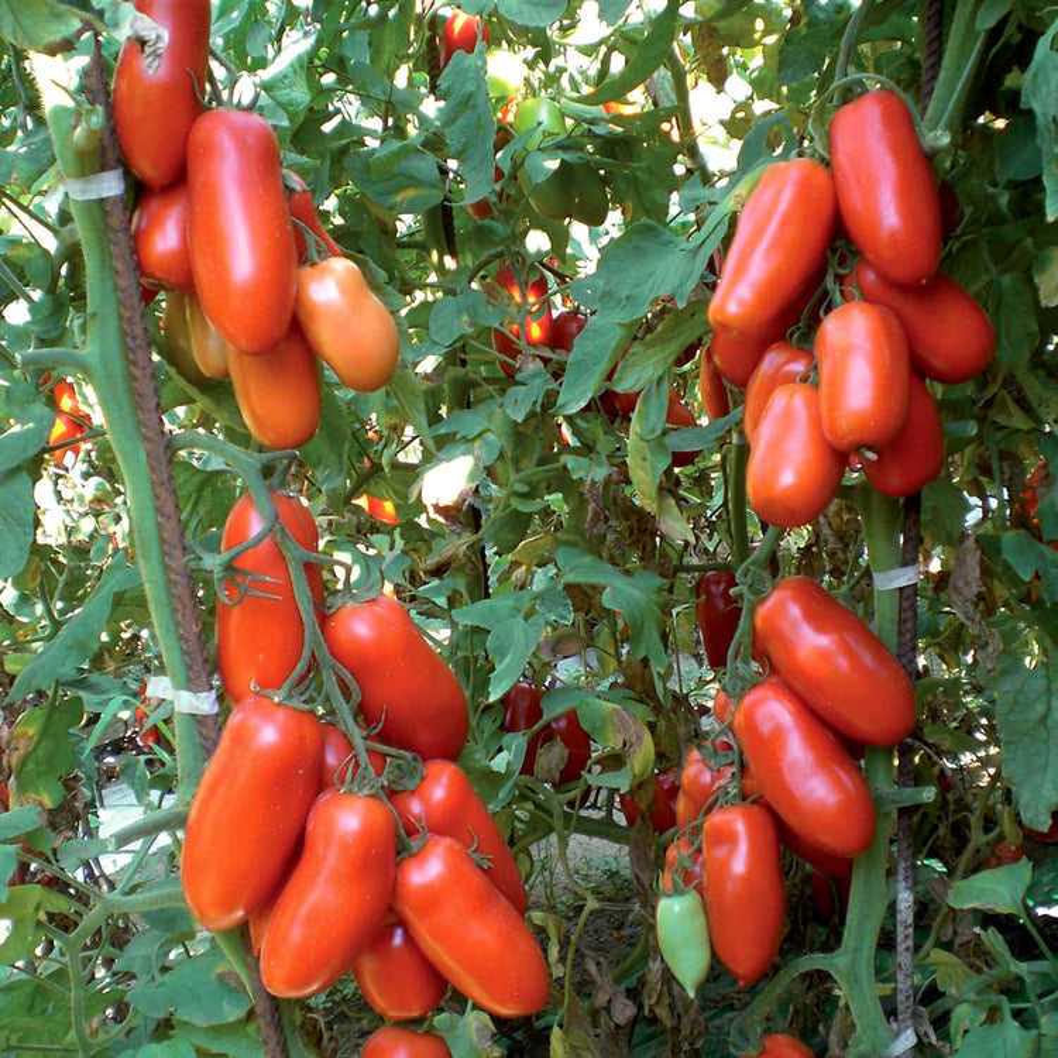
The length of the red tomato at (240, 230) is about 8.8cm.
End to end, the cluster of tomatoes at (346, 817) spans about 20.4cm.
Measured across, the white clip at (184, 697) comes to 0.8cm.
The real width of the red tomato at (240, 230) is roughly 3.7cm.
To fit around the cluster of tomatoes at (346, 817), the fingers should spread 11.9cm.
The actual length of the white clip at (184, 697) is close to 3.0cm.
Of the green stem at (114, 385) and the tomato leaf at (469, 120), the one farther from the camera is the tomato leaf.
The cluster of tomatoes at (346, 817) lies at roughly 66.0cm from the camera.
